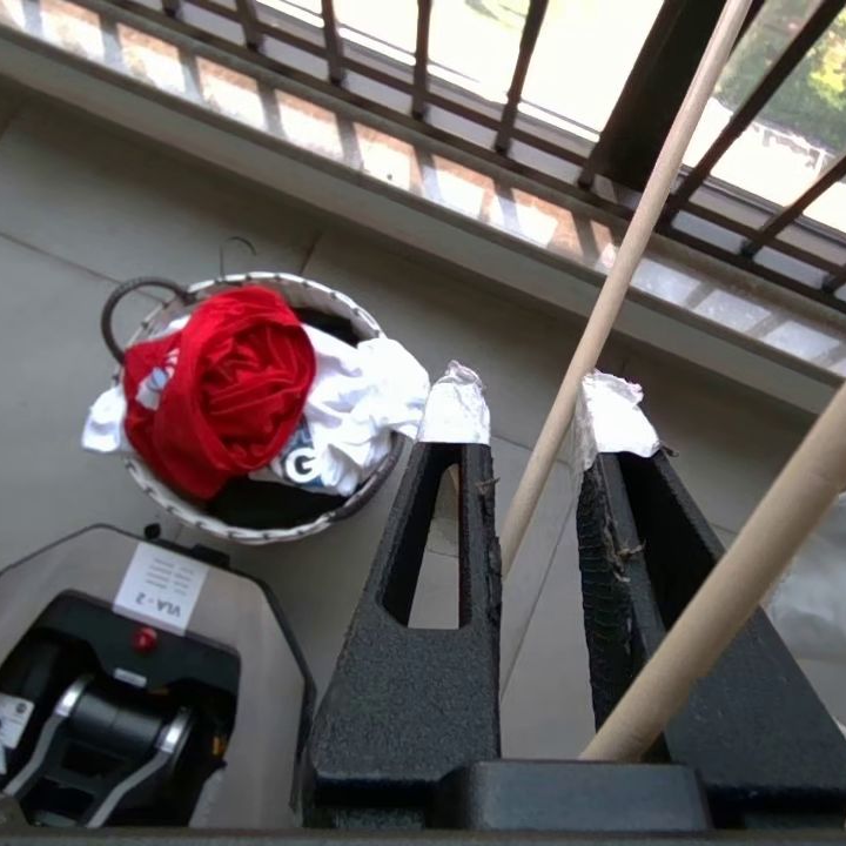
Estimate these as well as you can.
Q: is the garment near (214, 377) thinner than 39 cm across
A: Yes
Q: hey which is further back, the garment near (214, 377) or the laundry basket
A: laundry basket
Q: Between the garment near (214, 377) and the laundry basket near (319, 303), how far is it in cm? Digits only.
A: 20.1
